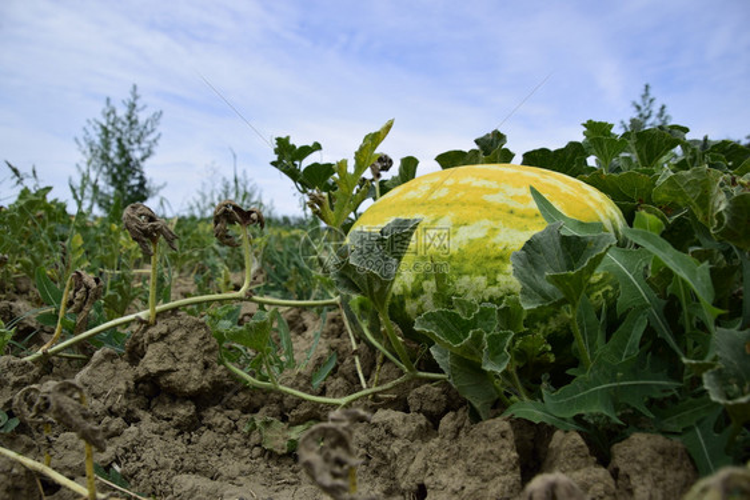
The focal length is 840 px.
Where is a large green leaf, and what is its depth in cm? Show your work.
Pixel: (609, 390)
Edges: (545, 403), (678, 383)
Size in the image = √((678 - 545)² + (403 - 383)²) = 134 px
Real size ≈ 11.6 cm
Depth = focal length × real size / size in the image = 840 × 11.6 / 134 = 72.7 cm
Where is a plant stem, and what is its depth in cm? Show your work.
Pixel: (174, 307)
Edges: (24, 358), (336, 299)
Size in the image = √((336 - 24)² + (358 - 299)²) = 318 px
Real size ≈ 36.1 cm
Depth = focal length × real size / size in the image = 840 × 36.1 / 318 = 95.4 cm
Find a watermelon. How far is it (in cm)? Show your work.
Pixel: (477, 228)
Edges: (351, 228), (594, 188)
Size in the image = √((594 - 351)² + (228 - 188)²) = 246 px
Real size ≈ 27.4 cm
Depth = focal length × real size / size in the image = 840 × 27.4 / 246 = 93.6 cm
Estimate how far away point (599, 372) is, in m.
0.716
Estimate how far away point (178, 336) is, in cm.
95.2
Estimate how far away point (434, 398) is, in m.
0.882
